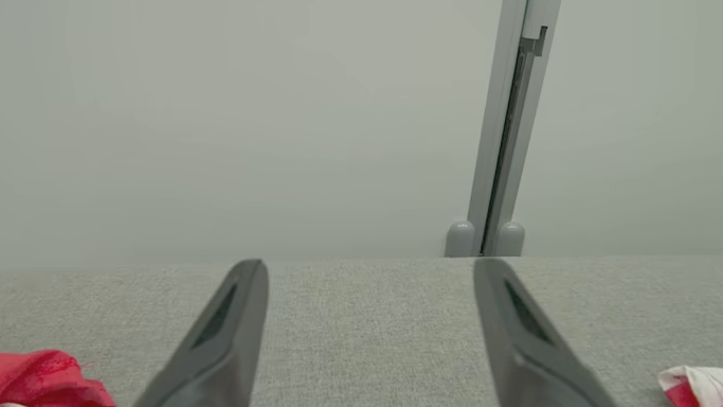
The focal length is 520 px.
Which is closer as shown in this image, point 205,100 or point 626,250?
point 205,100

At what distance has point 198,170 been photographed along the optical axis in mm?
664

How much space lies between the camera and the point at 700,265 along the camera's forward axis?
1.365 feet

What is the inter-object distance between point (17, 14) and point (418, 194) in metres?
0.502

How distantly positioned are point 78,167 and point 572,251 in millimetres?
684

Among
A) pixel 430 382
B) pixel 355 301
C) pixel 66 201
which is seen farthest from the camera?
pixel 66 201

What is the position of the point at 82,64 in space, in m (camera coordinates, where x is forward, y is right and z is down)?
(0.598, -0.311, -0.154)

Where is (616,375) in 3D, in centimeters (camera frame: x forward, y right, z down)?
(27.3, 13.9, 9.4)

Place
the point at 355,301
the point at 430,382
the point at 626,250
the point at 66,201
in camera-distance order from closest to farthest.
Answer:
the point at 430,382 < the point at 355,301 < the point at 66,201 < the point at 626,250

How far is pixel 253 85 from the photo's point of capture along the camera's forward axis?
62.9 cm

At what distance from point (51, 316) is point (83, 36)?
1.260 feet

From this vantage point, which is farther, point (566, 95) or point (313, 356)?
point (566, 95)

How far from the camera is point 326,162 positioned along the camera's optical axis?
67.7 centimetres

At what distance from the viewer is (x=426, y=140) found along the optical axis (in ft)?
2.228

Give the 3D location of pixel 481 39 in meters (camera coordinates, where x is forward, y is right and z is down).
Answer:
(0.633, 0.144, -0.195)

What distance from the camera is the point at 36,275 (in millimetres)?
373

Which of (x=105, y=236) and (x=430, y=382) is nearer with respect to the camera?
(x=430, y=382)

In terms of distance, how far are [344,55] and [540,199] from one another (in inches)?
13.28

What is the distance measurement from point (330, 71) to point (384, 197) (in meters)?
0.180

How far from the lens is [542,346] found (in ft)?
0.264

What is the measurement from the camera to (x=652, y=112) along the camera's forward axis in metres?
0.687

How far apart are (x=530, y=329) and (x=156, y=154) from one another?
2.080ft

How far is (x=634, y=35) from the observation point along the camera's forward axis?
25.29 inches
